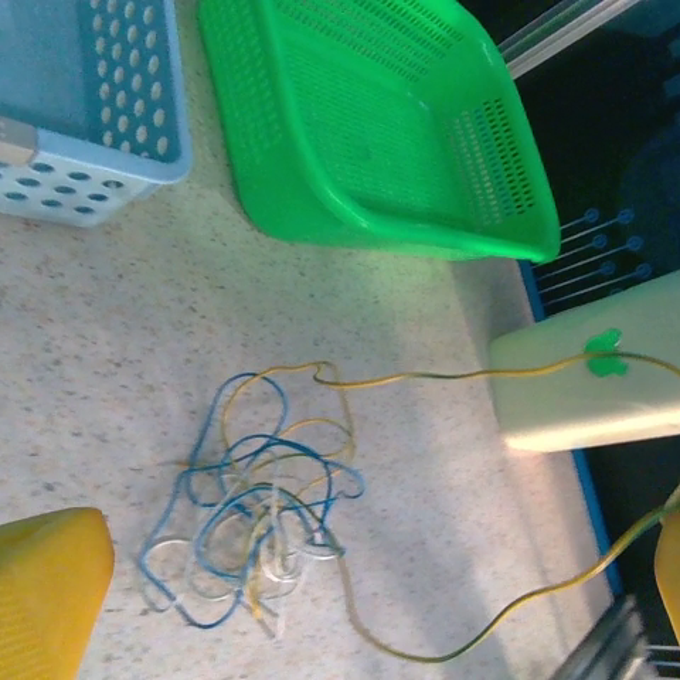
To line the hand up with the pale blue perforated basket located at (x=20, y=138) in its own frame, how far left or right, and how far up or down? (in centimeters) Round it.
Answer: Move 13cm left and 5cm up.
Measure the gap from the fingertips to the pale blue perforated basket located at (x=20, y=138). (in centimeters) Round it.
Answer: 19cm away.
